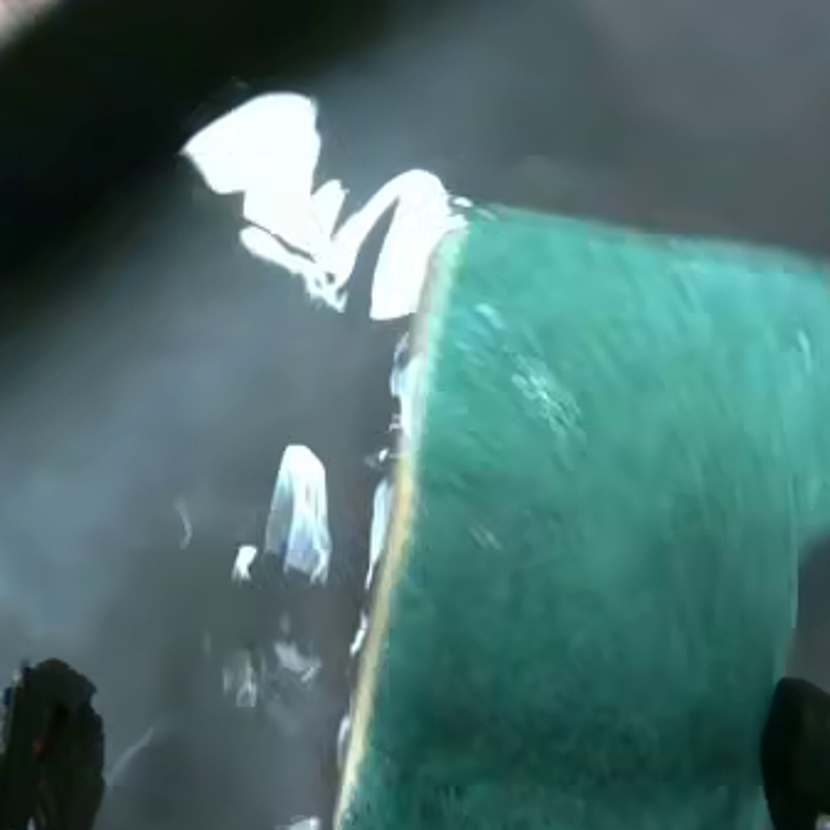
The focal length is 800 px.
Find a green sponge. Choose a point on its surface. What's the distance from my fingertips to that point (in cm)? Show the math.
Where the fingertips would meet: pixel (424, 726), depth ≈ 9.5 cm
Green sponge: pixel (626, 540), depth ≈ 8.9 cm
Ahead = object depth - fingertip depth = 8.9 - 9.5 = -0.6 cm
Right of the fingertips ≈ 2.3 cm
Down from the fingertips ≈ -2.3 cm
Total distance = √(ahead² + right² + down²) = √((-0.6)² + 2.3² + (-2.3)²) = 3.3 cm
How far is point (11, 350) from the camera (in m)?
0.119
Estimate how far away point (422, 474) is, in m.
0.088
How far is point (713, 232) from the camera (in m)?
0.119
